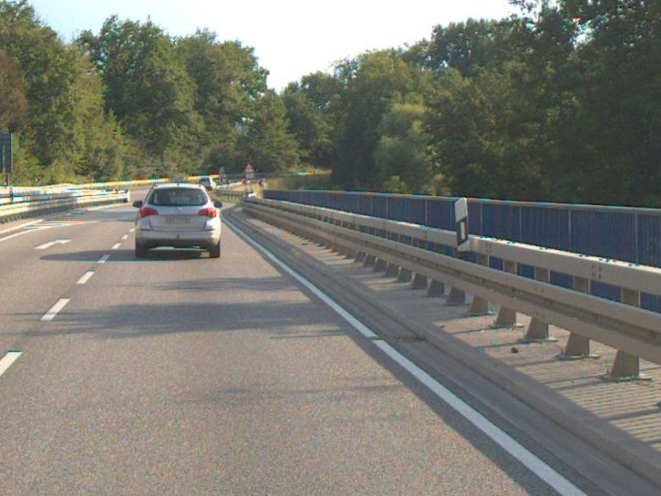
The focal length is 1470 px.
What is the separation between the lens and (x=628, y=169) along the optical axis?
8120cm

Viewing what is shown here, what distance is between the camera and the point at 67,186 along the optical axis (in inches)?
3062

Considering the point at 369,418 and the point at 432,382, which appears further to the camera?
the point at 432,382

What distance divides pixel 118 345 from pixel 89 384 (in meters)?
2.65

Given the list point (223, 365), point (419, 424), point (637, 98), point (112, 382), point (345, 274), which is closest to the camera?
point (419, 424)

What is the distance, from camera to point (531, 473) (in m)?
8.15

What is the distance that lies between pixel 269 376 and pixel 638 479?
4.15 meters

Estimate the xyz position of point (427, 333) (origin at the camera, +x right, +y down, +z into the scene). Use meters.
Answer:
(0.95, 0.81, 14.87)

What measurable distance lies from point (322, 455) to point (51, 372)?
383 centimetres

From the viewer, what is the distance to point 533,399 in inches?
414

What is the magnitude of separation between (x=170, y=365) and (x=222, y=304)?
5.48 metres

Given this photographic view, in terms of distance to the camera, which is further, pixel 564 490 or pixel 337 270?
pixel 337 270

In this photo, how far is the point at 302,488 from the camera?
7460mm

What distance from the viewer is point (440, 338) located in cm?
1427

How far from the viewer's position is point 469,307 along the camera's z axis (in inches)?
642

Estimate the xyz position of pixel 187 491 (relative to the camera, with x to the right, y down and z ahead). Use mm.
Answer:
(-711, 1150, 7328)

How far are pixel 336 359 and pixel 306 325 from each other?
9.29 ft

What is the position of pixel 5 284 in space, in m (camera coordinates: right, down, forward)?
(-4.42, 0.47, 19.76)

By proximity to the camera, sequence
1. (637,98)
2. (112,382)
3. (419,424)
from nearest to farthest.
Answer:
1. (419,424)
2. (112,382)
3. (637,98)

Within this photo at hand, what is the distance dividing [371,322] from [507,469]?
7709 millimetres

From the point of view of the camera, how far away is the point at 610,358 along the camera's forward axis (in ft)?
38.6

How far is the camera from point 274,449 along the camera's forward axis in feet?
28.0

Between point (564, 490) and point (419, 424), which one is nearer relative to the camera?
point (564, 490)
